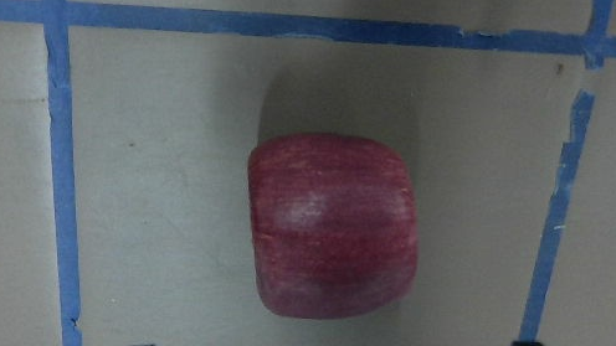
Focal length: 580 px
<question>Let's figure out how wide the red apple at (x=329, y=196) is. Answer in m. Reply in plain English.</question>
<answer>To grasp the red apple at (x=329, y=196), the gripper must open about 0.062 m.</answer>
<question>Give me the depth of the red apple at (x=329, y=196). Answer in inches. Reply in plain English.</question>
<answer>The red apple at (x=329, y=196) has a depth from the camera of 8.3 in.</answer>
